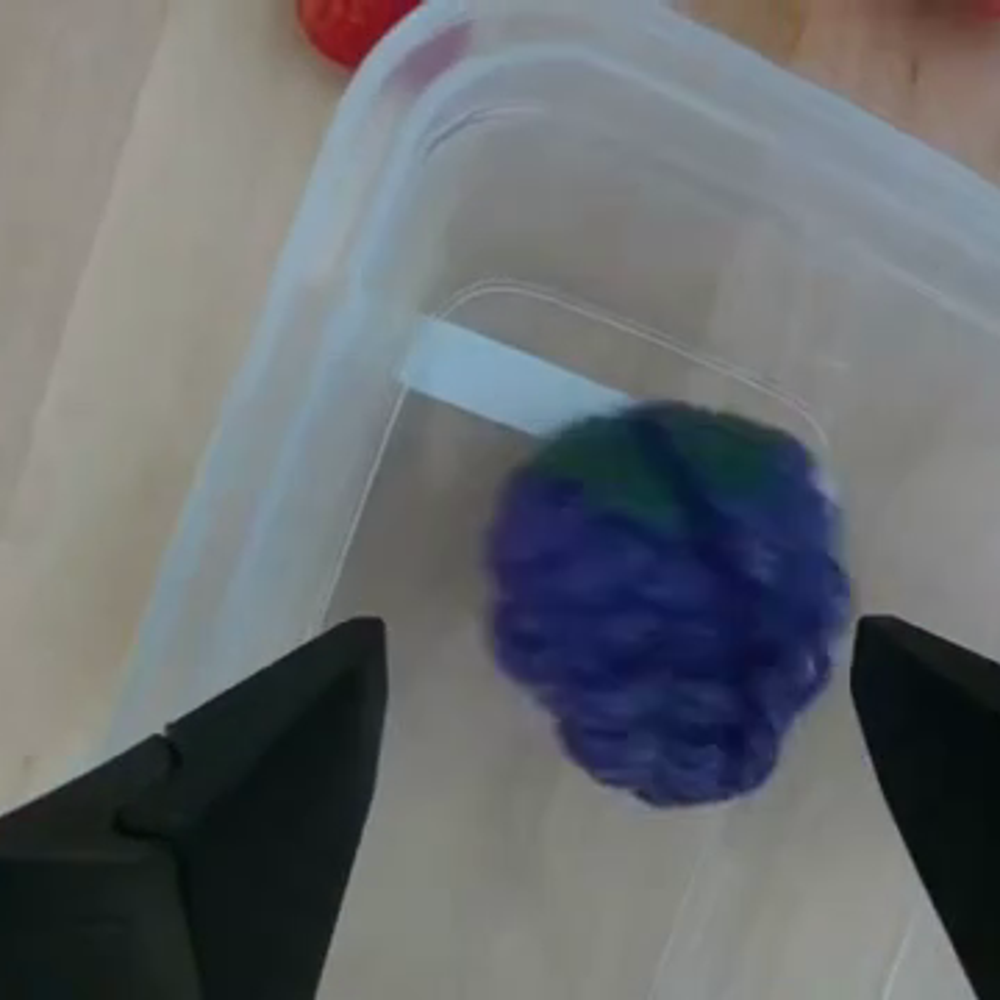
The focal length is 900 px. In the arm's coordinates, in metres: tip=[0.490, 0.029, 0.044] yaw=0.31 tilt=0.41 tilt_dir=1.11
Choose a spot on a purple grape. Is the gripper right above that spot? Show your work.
Purple grape: pixel (665, 601)
Where the gripper would land: (597, 648)
Gap right in the image ≈ 0.008 m
Gap up in the image ≈ 0.006 m
Image right, in the arm's axes = (cos(yaw), sin(yaw)) = (cos(0.31), sin(0.31)) = (0.952, 0.305)
Image up, in the arm's axes = (-sin(yaw), cos(yaw)) = (-0.305, 0.952)
Move = gap right × image right + gap up × image up = 0.008 × (0.952, 0.305) + 0.006 × (-0.305, 0.952) = (0.006, 0.008) m
Goal = tip + move = (0.490, 0.029) + (0.006, 0.008) = (0.496, 0.037) m
Length of the move = √(0.006² + 0.008²) = 0.010 m
Lined up (within 0.02 m)? 0.010 < 0.02, so yes
